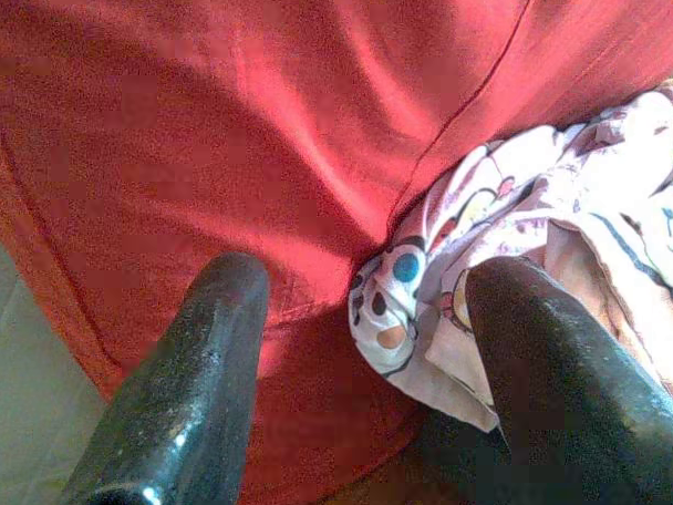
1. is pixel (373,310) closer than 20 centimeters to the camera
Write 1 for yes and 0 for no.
0
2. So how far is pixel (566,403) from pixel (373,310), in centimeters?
approx 36.6 centimeters
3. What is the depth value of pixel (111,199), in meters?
Roughly 0.192 meters from the viewpoint.
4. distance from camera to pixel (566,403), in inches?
Its depth is about 2.5 inches.
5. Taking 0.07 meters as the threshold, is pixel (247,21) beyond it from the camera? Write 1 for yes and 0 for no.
1
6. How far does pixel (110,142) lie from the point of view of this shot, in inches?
I'd say 6.6 inches.
